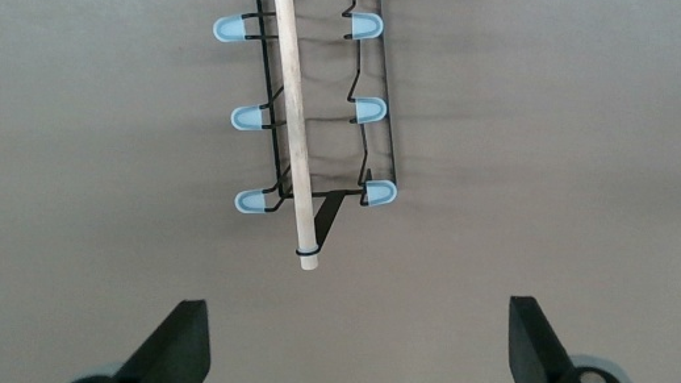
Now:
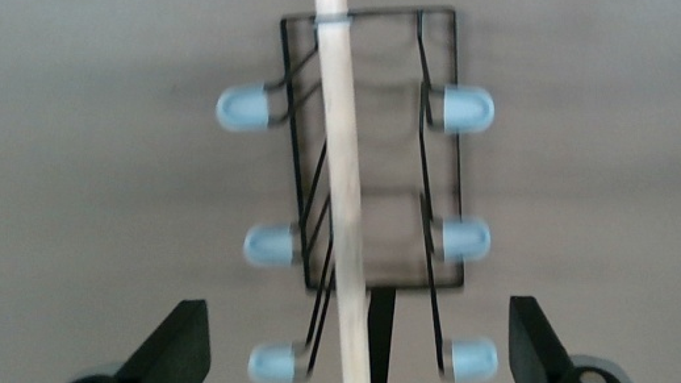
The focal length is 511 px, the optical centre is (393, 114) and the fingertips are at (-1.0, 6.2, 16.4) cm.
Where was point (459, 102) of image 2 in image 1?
[361, 21]
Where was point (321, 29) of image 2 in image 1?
out of view
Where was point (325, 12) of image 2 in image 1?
out of view
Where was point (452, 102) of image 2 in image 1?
[357, 21]
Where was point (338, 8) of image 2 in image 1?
out of view
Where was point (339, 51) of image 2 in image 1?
out of view
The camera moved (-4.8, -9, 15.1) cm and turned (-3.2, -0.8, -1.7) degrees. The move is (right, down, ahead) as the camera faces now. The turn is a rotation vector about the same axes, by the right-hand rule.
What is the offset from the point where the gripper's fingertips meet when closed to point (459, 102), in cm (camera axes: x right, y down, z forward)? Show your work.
Same point in image 1: (361, 21)
Lens distortion: small
Corrected for the turn = (361, 21) rotated by (3.2, 0.8, 1.7) degrees = (371, -10)
Disparity in y = -10 − 102 = -112 px
Pixels from centre = -10 − 114 = -124 px
Depth = (focal length × move down − pixels from centre × move ahead) ÷ disparity = (511 × (-9) − (-124) × 15.1) ÷ (-112) = (-4599 − (-1872.4)) ÷ (-112) = -2726.6 ÷ (-112) = 24.3 cm
Right of the camera = (x − centre x) × depth ÷ focal length = (459 − 393) × 24.3 ÷ 511 = 3.1 cm
Down from the camera = (y − centre y) × depth ÷ focal length = (102 − 114) × 24.3 ÷ 511 = -0.6 cm
From the fingertips = (right, down, depth) − fingertips = (3.1, -0.6, 24.3) − (-1.0, 6.2, 16.4) = (4.1, -6.8, 7.9) cm
If I closed now, would that point be between the fingertips? no
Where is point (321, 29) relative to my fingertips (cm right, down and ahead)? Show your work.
Same point in image 1: out of view, so can't triangulate
Depth by eye ≈ 20.9 cm
Right of the camera = (x − centre x) × depth ÷ focal length = (321 − 393) × 20.9 ÷ 511 = -2.9 cm
Down from the camera = (y − centre y) × depth ÷ focal length = (29 − 114) × 20.9 ÷ 511 = -3.5 cm
From the fingertips = (right, down, depth) − fingertips = (-2.9, -3.5, 20.9) − (-1.0, 6.2, 16.4) = (-1.9, -9.7, 4.5) cm
If I closed now, would that point be between the fingertips? no
